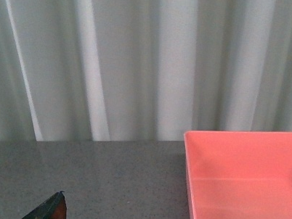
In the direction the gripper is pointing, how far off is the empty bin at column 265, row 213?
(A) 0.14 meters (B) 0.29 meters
(B)
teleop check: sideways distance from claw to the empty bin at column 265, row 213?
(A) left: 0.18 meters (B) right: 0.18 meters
(B)
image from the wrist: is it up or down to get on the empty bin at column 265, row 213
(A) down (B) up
(A)
